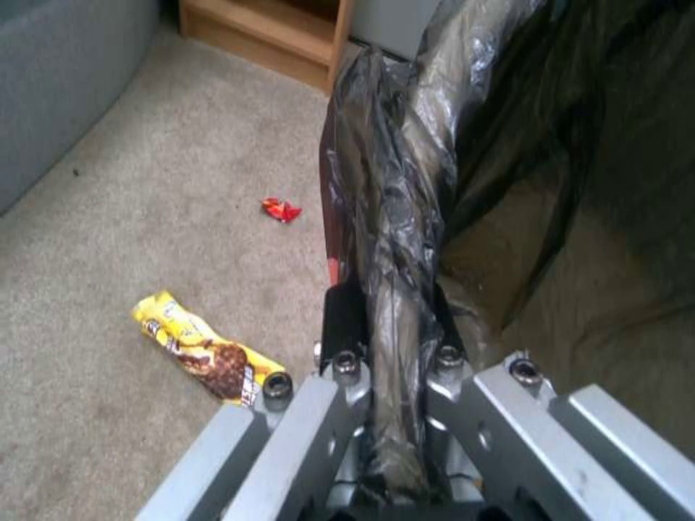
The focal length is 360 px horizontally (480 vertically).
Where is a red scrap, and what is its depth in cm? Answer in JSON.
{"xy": [282, 209], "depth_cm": 66.5}
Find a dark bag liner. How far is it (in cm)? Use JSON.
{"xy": [394, 239], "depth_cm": 11.5}
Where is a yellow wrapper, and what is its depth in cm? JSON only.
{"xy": [205, 357], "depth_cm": 46.2}
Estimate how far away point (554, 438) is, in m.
0.074
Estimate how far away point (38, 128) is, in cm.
52.3
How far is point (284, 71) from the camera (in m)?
0.956
